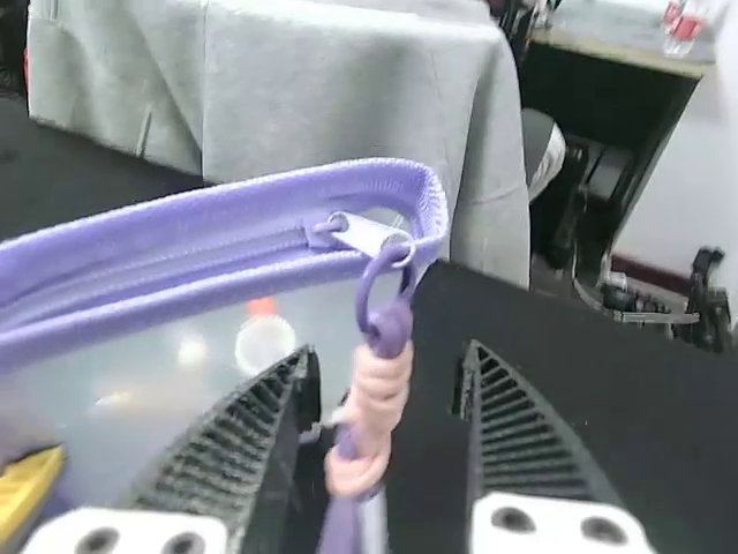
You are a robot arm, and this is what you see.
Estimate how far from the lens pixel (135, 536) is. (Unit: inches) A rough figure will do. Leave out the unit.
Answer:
3
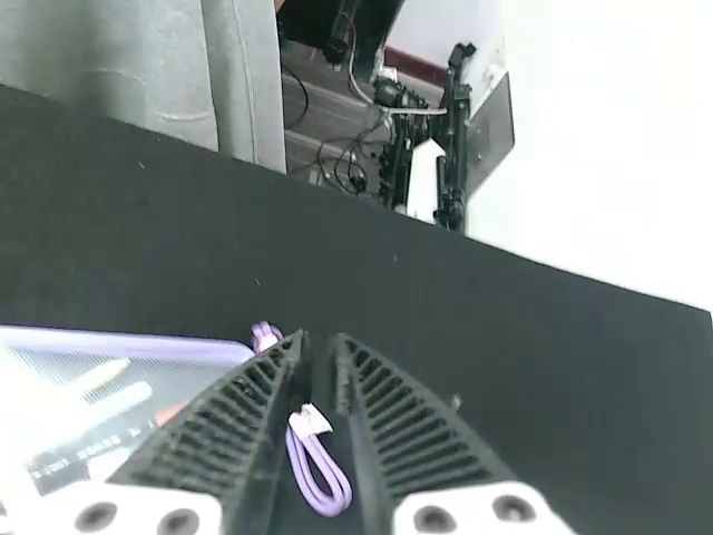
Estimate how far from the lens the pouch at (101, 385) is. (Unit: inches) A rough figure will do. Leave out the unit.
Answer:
14
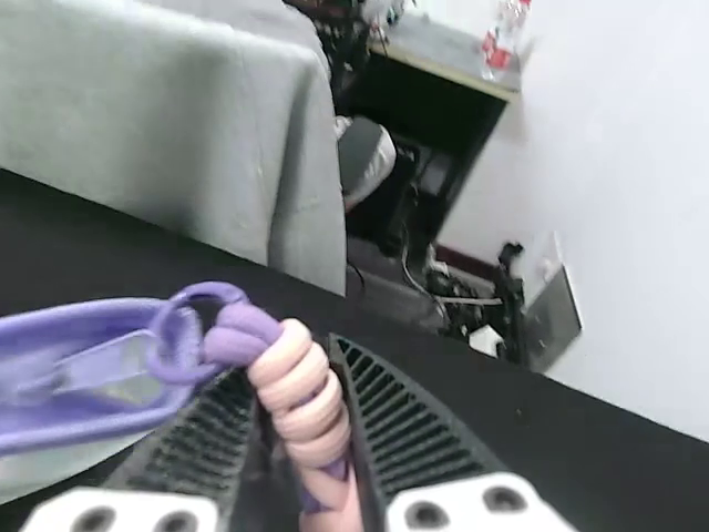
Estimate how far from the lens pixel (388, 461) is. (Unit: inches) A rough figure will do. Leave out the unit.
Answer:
4
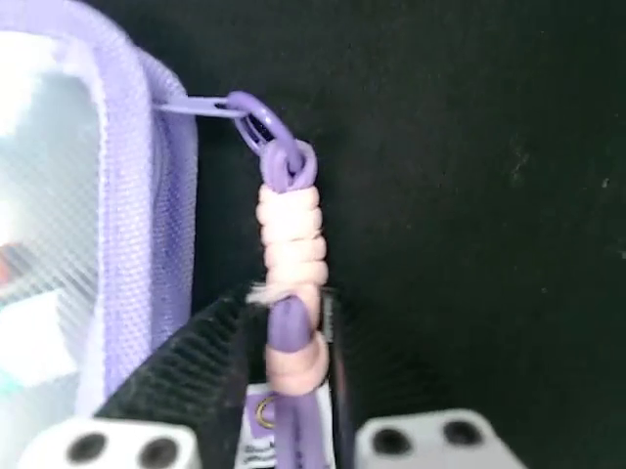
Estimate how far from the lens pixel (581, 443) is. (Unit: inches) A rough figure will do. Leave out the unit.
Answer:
6
